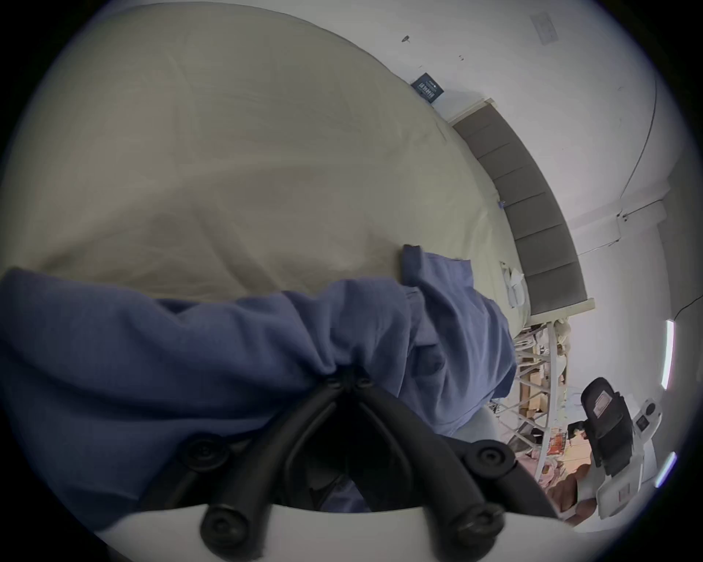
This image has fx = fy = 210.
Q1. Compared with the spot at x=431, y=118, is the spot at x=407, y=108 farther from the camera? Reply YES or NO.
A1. NO

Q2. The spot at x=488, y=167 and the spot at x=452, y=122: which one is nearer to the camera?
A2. the spot at x=488, y=167

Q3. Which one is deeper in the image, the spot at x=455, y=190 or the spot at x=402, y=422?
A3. the spot at x=455, y=190

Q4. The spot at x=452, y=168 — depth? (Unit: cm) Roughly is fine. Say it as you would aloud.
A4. forty centimetres

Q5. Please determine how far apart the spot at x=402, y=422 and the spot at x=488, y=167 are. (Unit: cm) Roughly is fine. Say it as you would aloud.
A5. one hundred fourteen centimetres

